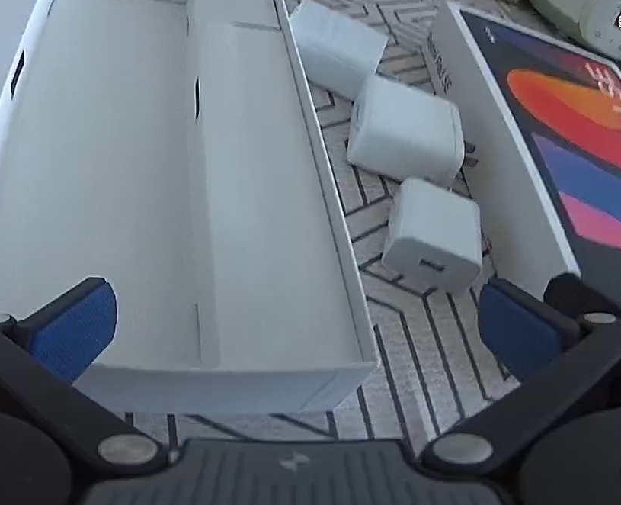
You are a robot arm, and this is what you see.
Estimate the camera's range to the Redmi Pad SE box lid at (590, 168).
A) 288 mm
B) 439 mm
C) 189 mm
A)
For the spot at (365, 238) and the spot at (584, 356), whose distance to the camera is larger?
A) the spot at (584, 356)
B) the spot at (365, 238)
B)
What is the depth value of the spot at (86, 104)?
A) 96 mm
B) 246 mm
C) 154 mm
B)
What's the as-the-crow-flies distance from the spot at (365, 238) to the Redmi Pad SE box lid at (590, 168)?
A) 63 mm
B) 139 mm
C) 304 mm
B)
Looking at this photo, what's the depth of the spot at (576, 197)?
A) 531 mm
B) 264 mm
B)
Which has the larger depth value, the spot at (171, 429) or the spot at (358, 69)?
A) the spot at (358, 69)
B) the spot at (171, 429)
A)
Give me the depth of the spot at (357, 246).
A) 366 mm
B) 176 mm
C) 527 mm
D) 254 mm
D)
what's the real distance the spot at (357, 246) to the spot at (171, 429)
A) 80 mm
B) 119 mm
B)
